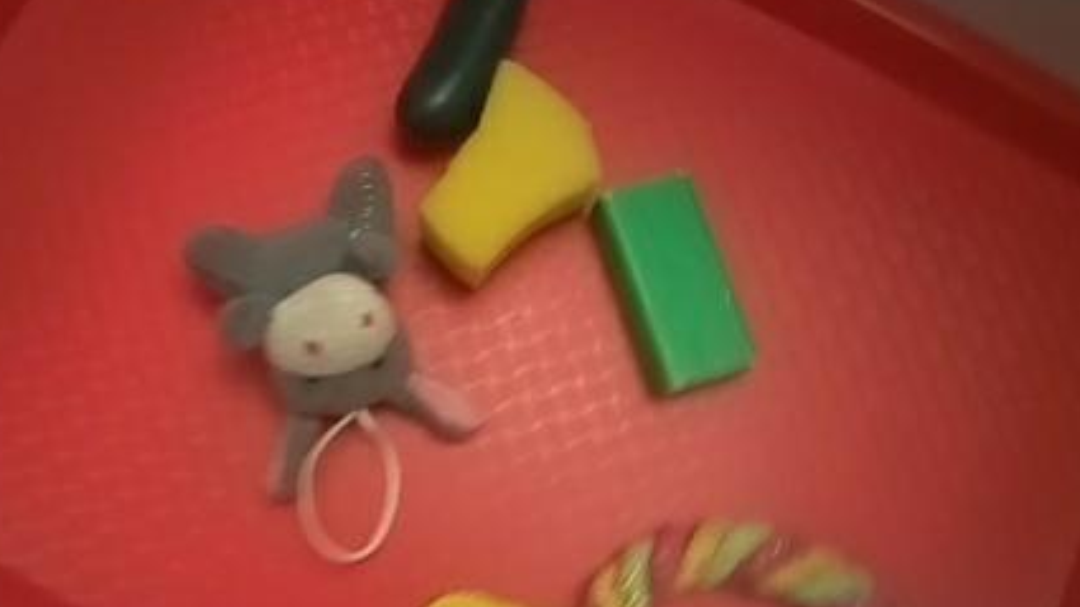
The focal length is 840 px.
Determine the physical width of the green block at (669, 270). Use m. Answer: 0.031 meters
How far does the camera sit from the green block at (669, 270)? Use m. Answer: 0.240 meters
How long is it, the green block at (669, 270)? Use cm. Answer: 6.0 centimeters
